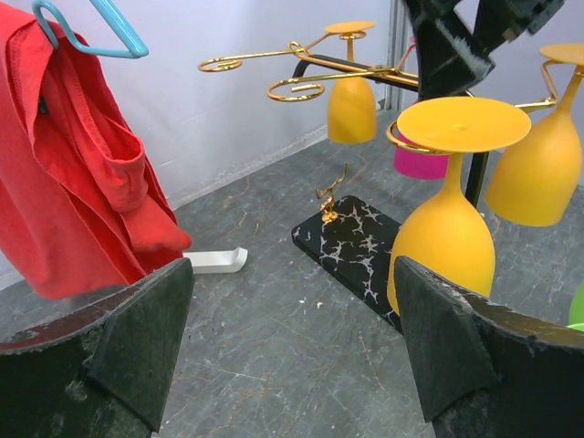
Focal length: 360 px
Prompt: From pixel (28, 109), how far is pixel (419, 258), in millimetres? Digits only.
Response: 300

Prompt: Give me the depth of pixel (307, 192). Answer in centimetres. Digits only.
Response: 67.7

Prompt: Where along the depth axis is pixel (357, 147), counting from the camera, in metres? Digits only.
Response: 0.782

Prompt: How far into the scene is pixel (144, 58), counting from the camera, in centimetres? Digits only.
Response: 53.4

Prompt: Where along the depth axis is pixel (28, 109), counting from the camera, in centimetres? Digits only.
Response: 24.6

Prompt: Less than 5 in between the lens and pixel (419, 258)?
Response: no

